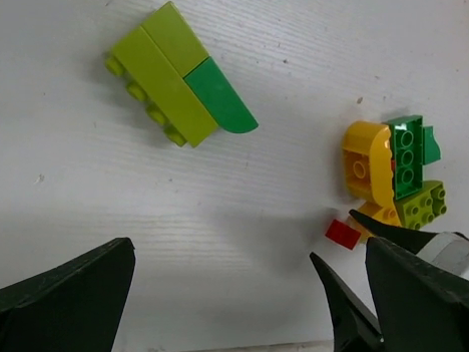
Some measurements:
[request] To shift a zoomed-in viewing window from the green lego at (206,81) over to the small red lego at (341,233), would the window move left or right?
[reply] Right
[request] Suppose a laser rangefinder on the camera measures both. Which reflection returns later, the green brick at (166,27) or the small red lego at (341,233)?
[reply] The small red lego
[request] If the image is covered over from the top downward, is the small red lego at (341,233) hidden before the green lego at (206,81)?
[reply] No
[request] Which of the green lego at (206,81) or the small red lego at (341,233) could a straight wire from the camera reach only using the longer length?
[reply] The small red lego
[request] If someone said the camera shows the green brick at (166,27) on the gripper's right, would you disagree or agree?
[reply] Disagree
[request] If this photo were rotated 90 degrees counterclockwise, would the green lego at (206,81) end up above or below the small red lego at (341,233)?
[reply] Below
